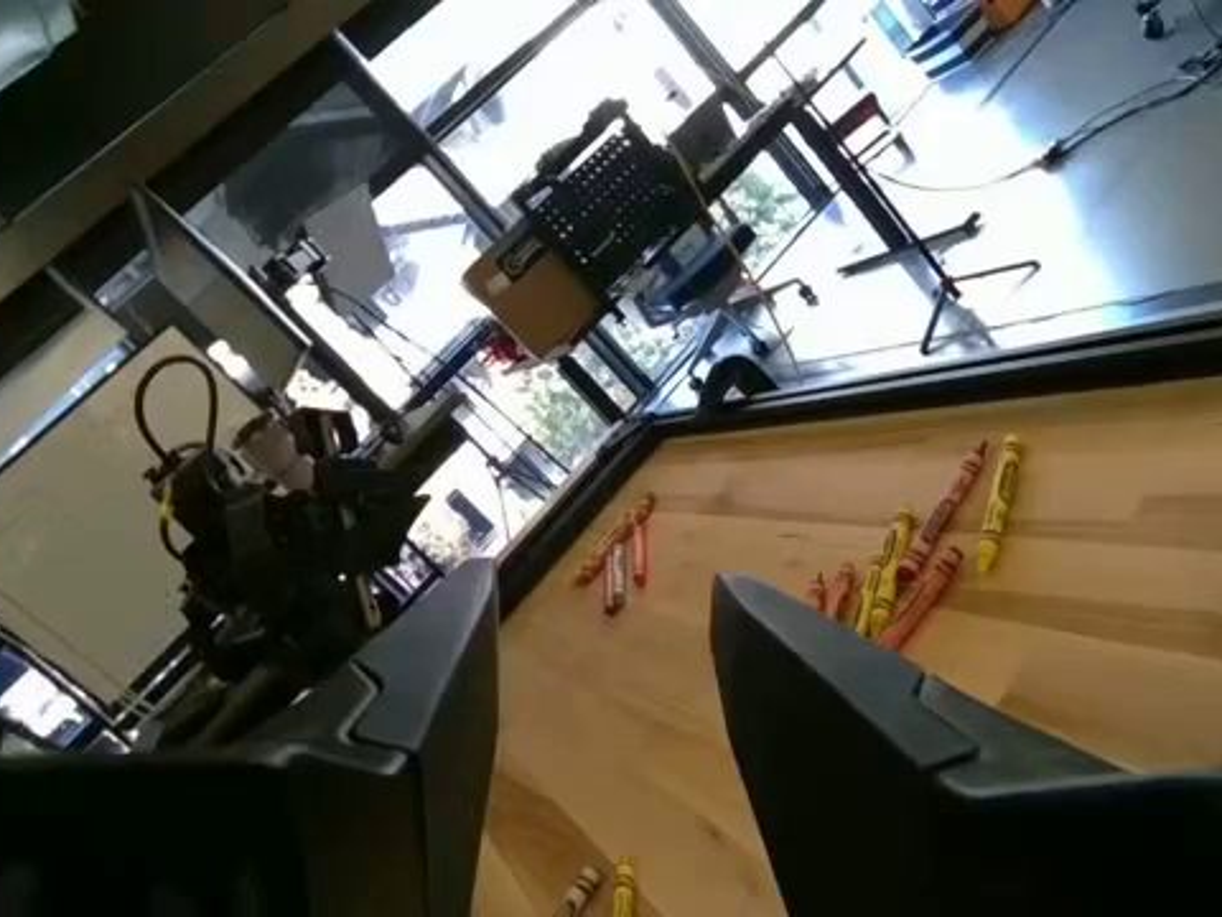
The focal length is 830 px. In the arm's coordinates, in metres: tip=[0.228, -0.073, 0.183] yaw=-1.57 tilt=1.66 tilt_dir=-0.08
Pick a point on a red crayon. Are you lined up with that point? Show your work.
Red crayon: pixel (925, 543)
Spot straight below the gripper: below the picture
Error right in the picture ≈ 0.064 m
Error up in the picture ≈ 0.285 m
Picture right, in the arm's axes = (cos(yaw), sin(yaw)) = (cos(-1.57), sin(-1.57)) = (0.001, -1.000)
Picture up, in the arm's axes = (-sin(yaw), cos(yaw)) = (1.000, 0.001)
Move = error right × picture right + error up × picture up = 0.064 × (0.001, -1.000) + 0.285 × (1.000, 0.001) = (0.285, -0.064) m
Goal = tip + move = (0.228, -0.073) + (0.285, -0.064) = (0.513, -0.137) m
Distance to move = √(0.285² + (-0.064)²) = 0.292 m
Lined up (within 0.02 m)? 0.292 ≥ 0.02, so no
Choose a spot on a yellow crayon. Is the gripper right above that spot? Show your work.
Yellow crayon: pixel (1004, 487)
Spot straight below the gripper: below the picture
Error right in the picture ≈ 0.108 m
Error up in the picture ≈ 0.279 m
Picture right, in the arm's axes = (cos(yaw), sin(yaw)) = (cos(-1.57), sin(-1.57)) = (0.001, -1.000)
Picture up, in the arm's axes = (-sin(yaw), cos(yaw)) = (1.000, 0.001)
Move = error right × picture right + error up × picture up = 0.108 × (0.001, -1.000) + 0.279 × (1.000, 0.001) = (0.279, -0.108) m
Goal = tip + move = (0.228, -0.073) + (0.279, -0.108) = (0.507, -0.181) m
Distance to move = √(0.279² + (-0.108)²) = 0.299 m
Lined up (within 0.02 m)? 0.299 ≥ 0.02, so no
